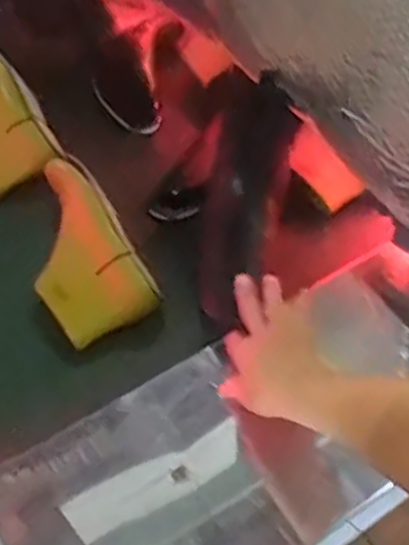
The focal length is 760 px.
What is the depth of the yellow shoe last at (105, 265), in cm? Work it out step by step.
Edges: (45, 164), (135, 322)
Real span ≈ 20.6 cm
Apparent span = √((135 − 45)² + (322 − 164)²) = 182 px
Depth = focal length × real span / apparent span = 760 × 20.6 / 182 = 86.0 cm
